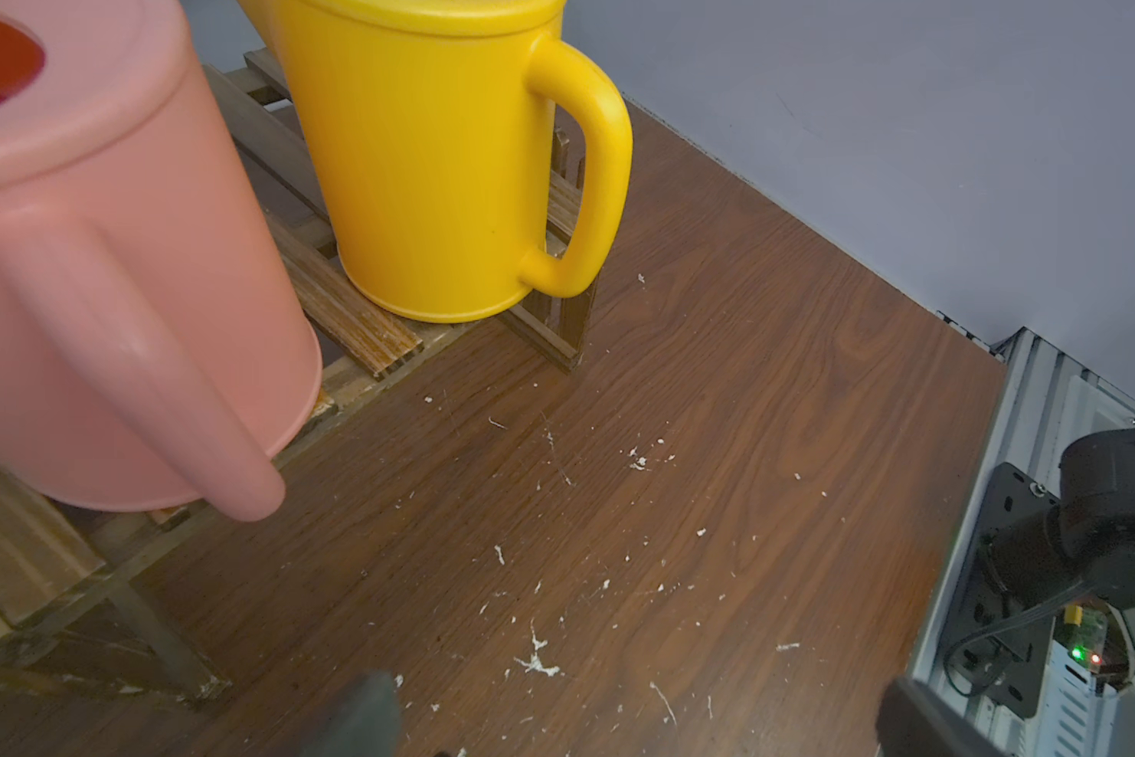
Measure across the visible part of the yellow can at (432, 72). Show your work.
Real size: about 9.8 cm
Opposite edges: (304, 131), (561, 13)
Apparent size = sqrt((561 - 304)^2 + (131 - 13)^2) = 283 px
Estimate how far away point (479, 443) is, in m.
0.392
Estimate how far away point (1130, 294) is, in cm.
51.1
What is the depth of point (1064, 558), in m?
0.336
